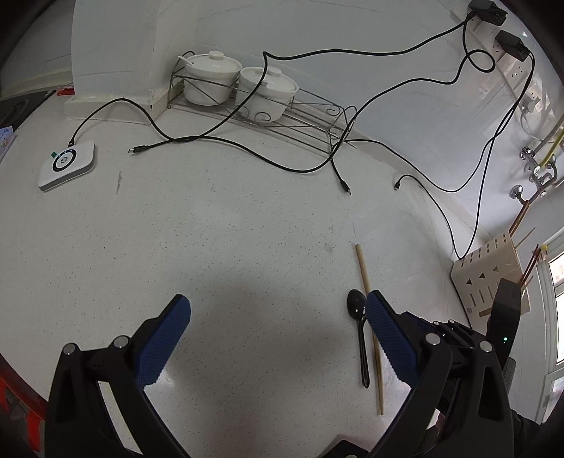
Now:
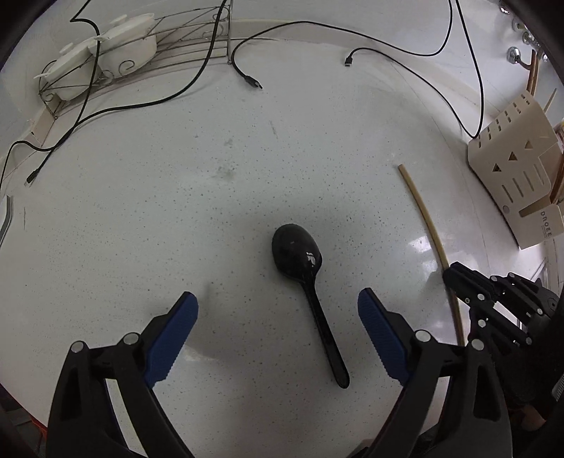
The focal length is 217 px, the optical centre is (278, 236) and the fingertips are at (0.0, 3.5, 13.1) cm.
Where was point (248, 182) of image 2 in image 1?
[339, 259]
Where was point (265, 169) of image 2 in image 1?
[348, 254]
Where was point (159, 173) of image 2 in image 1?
[288, 229]
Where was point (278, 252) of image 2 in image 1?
[349, 303]
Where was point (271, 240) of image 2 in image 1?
[347, 296]
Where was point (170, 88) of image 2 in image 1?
[289, 158]
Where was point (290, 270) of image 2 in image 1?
[353, 314]
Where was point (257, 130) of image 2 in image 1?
[346, 226]
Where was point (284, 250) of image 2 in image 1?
[352, 302]
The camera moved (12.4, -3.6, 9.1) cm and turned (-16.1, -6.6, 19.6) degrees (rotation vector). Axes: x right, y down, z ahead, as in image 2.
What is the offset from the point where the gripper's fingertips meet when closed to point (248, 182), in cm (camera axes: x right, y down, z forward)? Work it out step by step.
Match in image 1: (339, 259)
Lens distortion: small
Without the rotation = (339, 259) rotated by (16.1, 6.6, -19.6) degrees = (362, 170)
Shift in x = 362 − 248 = 114 px
Pixels from centre = 362 − 278 = 84 px
Depth = (focal length × move right − pixels from centre × move ahead) ÷ shift = (217 × 12.4 − 84 × 9.1) ÷ 114 = (2690.8 − 764.4) ÷ 114 = 1926.4 ÷ 114 = 16.9 cm
Right of the camera = (x − centre x) × depth ÷ focal length = (248 − 278) × 16.9 ÷ 217 = -2.3 cm
Down from the camera = (y − centre y) × depth ÷ focal length = (182 − 236) × 16.9 ÷ 217 = -4.2 cm
From the fingertips = (right, down, depth) − fingertips = (-2.3, -4.2, 16.9) − (0.0, 3.5, 13.1) = (-2.3, -7.7, 3.8) cm
If I closed now, would that point be between the fingertips? no
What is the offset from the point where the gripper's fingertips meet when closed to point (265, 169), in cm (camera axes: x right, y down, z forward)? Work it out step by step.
Match in image 1: (348, 254)
Lens distortion: small
Without the rotation = (348, 254) rotated by (16.1, 6.6, -19.6) degrees = (371, 162)
Shift in x = 371 − 265 = 106 px
Pixels from centre = 371 − 278 = 93 px
Depth = (focal length × move right − pixels from centre × move ahead) ÷ shift = (217 × 12.4 − 93 × 9.1) ÷ 106 = (2690.8 − 846.3) ÷ 106 = 1844.5 ÷ 106 = 17.4 cm
Right of the camera = (x − centre x) × depth ÷ focal length = (265 − 278) × 17.4 ÷ 217 = -1.0 cm
Down from the camera = (y − centre y) × depth ÷ focal length = (169 − 236) × 17.4 ÷ 217 = -5.4 cm
From the fingertips = (right, down, depth) − fingertips = (-1.0, -5.4, 17.4) − (0.0, 3.5, 13.1) = (-1.0, -8.9, 4.3) cm
If I closed now, would that point be between the fingertips? no
